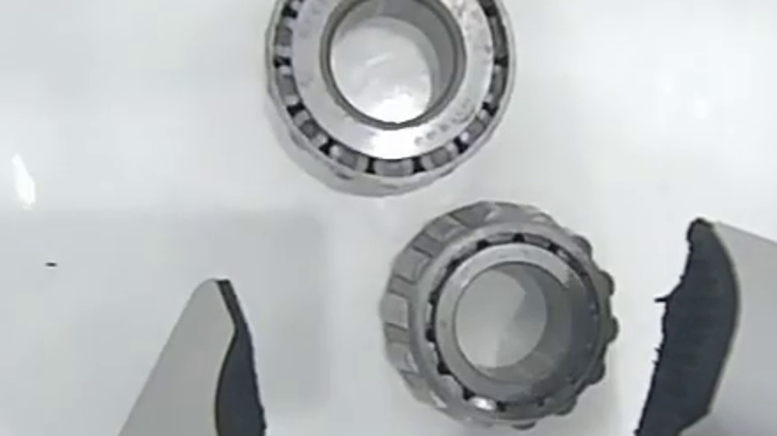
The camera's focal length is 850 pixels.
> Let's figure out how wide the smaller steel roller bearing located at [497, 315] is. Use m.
0.038
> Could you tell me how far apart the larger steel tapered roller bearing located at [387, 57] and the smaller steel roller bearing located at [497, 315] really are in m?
0.047
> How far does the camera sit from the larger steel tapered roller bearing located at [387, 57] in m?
0.137
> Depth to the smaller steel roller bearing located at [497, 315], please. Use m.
0.145
